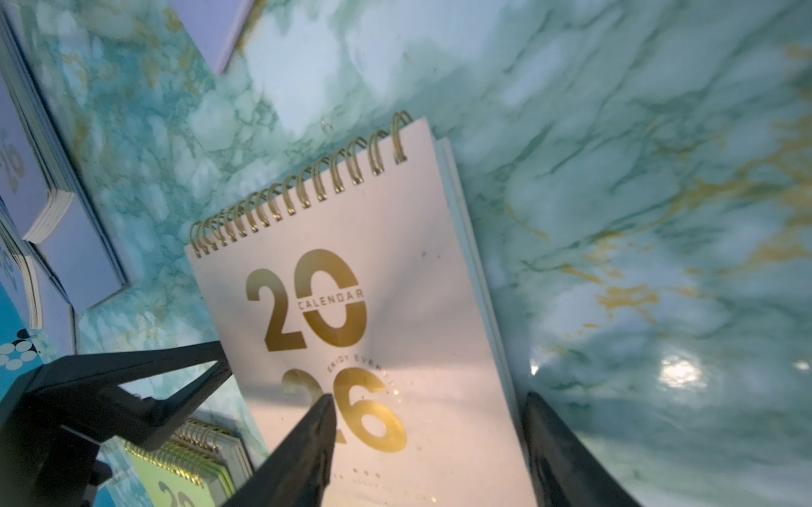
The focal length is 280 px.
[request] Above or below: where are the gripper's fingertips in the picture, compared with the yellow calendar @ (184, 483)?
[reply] The gripper's fingertips appear above the yellow calendar @ (184, 483) in the picture.
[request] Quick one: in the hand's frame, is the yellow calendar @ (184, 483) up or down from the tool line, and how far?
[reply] The gripper's vertical error to the yellow calendar @ (184, 483), expressed in its own frame, is 14 cm down.
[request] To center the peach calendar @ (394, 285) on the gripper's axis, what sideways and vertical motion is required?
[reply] Translate 1 cm left and 3 cm up.
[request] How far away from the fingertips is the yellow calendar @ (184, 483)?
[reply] The fingertips are 22 cm from the yellow calendar @ (184, 483).
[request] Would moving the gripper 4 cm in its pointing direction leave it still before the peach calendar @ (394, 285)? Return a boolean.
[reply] false
